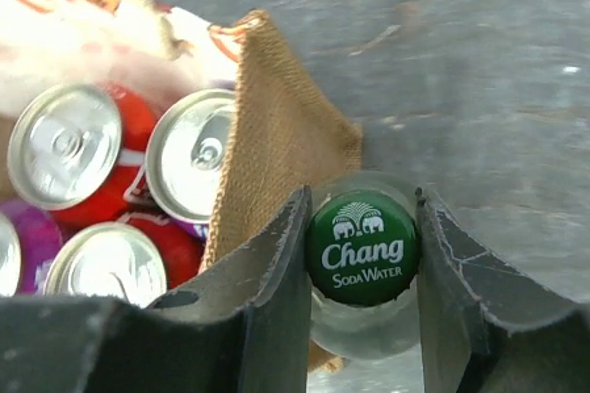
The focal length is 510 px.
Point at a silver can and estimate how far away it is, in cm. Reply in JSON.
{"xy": [111, 260], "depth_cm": 20.2}
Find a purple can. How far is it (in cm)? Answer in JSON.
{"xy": [40, 234], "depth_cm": 21.6}
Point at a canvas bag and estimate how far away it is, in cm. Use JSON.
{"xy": [291, 139], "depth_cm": 20.5}
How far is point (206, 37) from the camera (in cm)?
19.1
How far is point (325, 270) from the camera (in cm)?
10.1
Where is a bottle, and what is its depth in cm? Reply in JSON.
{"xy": [362, 241], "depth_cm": 11.2}
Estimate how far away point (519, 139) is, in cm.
29.4
